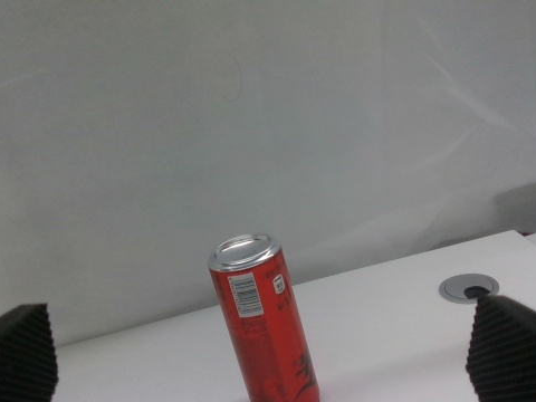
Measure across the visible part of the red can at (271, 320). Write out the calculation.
Physical size ≈ 5.1 cm
Opposite edges: (229, 332), (298, 313)
Size in pixels = √((298 - 229)² + (332 - 313)²) = 72 px
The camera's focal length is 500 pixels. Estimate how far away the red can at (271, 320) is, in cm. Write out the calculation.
Depth = focal length × physical size / size in pixels = 500 × 5.1 / 72 = 35.4 cm
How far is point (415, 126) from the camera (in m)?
0.595
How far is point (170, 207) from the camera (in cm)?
58.6
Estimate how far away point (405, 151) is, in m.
0.602
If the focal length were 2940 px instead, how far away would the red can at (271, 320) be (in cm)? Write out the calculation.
Depth = focal length × physical size / size in pixels = 2940 × 5.1 / 72 = 208.2 cm
